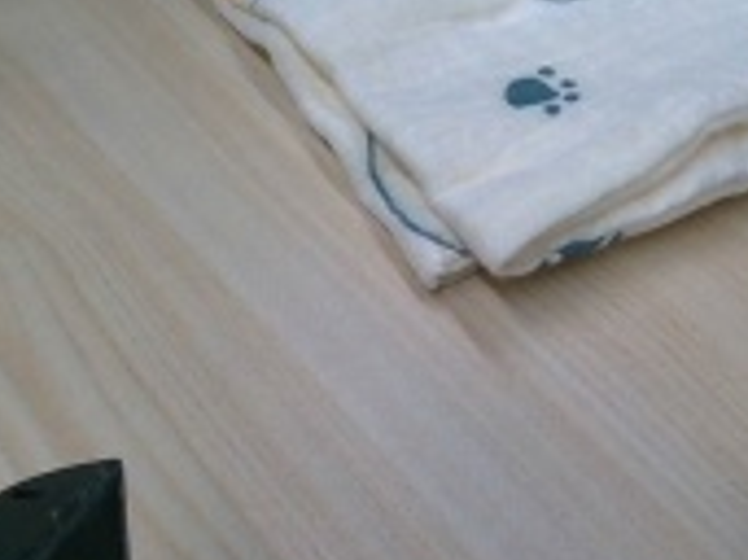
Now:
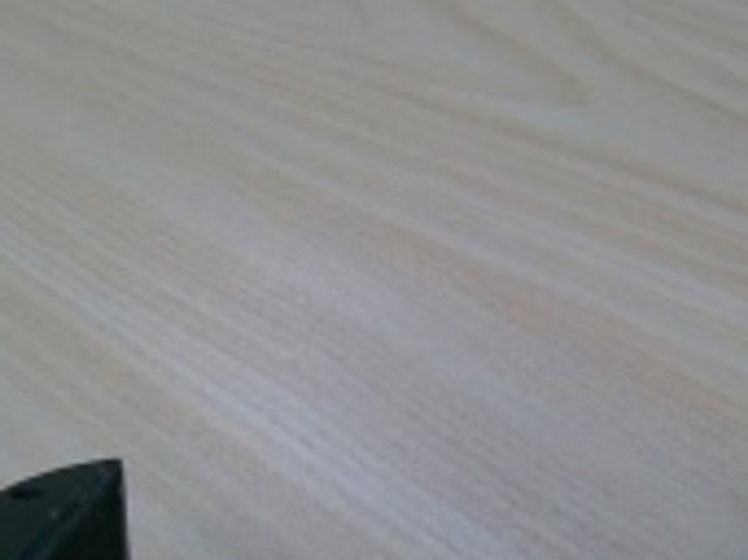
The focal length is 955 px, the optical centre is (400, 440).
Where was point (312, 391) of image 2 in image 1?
[642, 382]
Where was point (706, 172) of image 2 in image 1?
out of view
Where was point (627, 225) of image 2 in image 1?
out of view
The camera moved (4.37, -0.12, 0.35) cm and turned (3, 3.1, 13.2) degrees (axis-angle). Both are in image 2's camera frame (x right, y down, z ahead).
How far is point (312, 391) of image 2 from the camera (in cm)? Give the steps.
In image 1: (642, 382)
Lens distortion: small
Without the rotation = (642, 382) rotated by (-3, -3.1, -13.2) degrees = (574, 385)
Disparity in x = 574 - 312 = 262 px
Pixels from centre = 574 - 400 = 174 px
Depth = (focal length * move right - pixels from centre * move ahead) / disparity = (955 * 4.37 - 174 * 0.35) / 262 = (4173.35 - 60.9) / 262 = 4112.45 / 262 = 15.7 cm
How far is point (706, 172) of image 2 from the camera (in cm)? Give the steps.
In image 1: out of view, so can't triangulate
Depth by eye: about 17.8 cm
